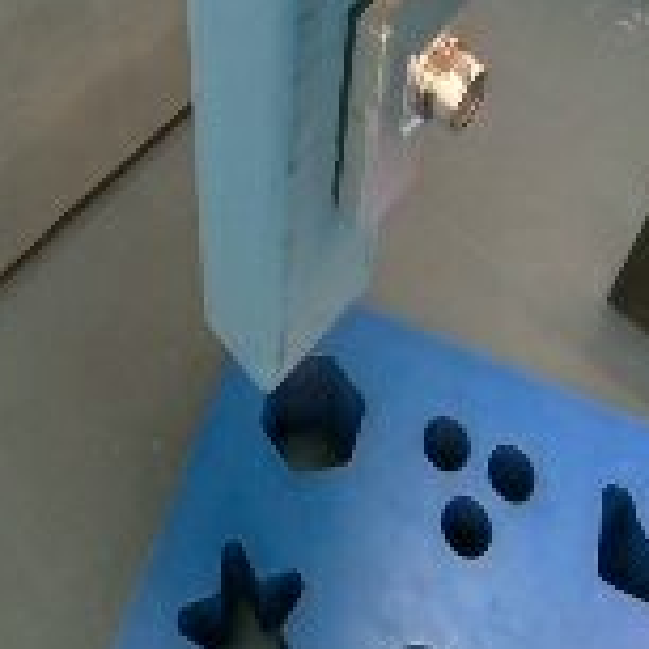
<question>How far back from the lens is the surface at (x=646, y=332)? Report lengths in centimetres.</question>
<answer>About 36.6 cm</answer>
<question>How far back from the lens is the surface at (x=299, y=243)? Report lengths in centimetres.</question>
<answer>About 14.6 cm</answer>
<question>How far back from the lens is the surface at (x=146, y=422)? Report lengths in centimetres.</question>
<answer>About 32.7 cm</answer>
